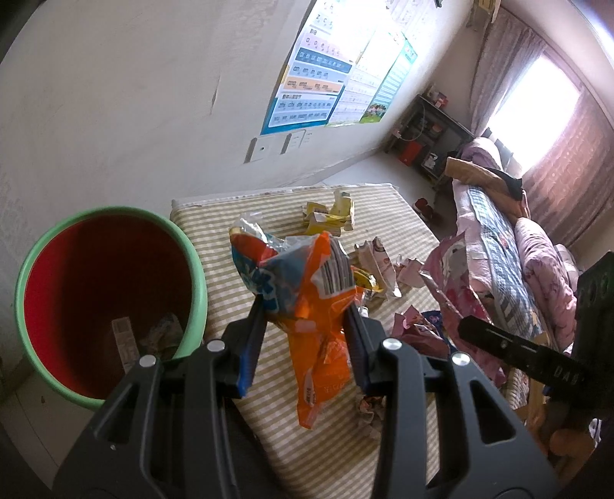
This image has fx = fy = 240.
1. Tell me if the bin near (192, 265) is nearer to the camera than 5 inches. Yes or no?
No.
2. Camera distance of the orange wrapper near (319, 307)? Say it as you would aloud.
Four inches.
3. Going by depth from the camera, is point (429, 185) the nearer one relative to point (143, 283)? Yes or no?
No.
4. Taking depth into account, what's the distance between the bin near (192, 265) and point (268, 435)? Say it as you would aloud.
Seven inches.
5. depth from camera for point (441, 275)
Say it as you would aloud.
Six inches.
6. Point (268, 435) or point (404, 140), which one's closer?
Point (268, 435).
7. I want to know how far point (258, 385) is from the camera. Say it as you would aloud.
Eight inches.
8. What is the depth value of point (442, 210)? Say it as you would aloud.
Sixty-nine inches.
